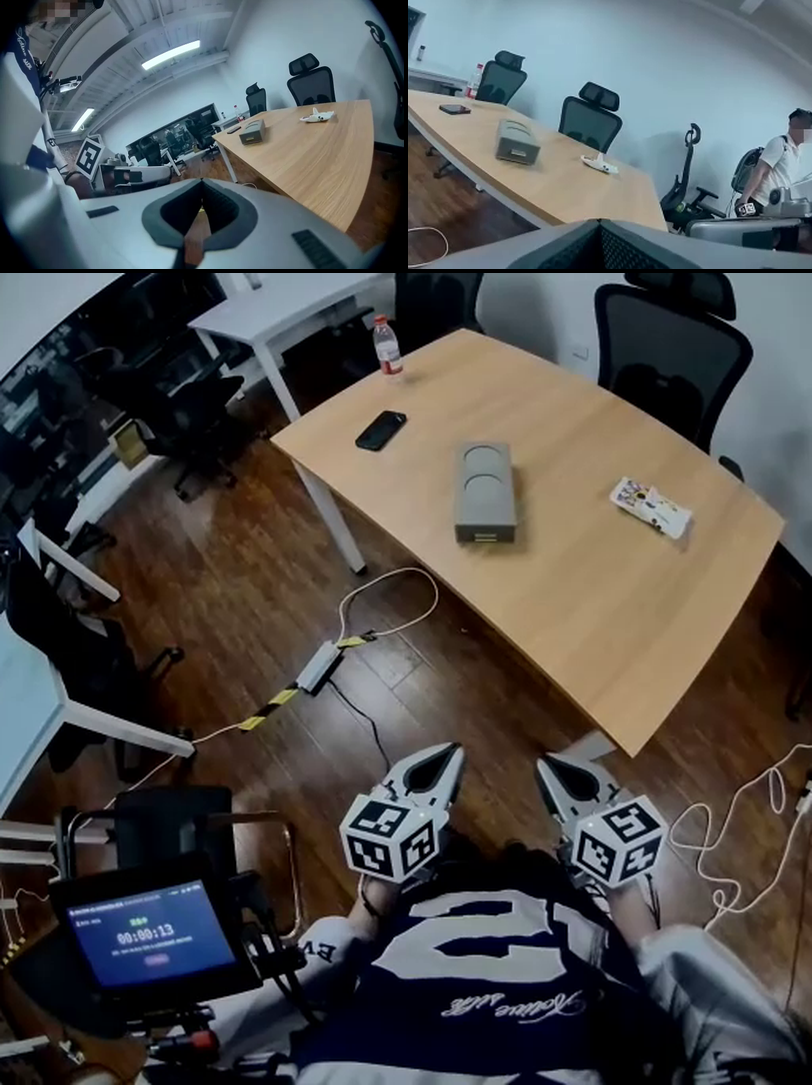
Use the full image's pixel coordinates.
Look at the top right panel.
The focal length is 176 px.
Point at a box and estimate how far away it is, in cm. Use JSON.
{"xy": [518, 144], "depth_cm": 47.7}
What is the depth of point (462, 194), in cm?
117.6
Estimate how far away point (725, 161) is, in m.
1.63
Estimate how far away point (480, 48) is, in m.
2.18
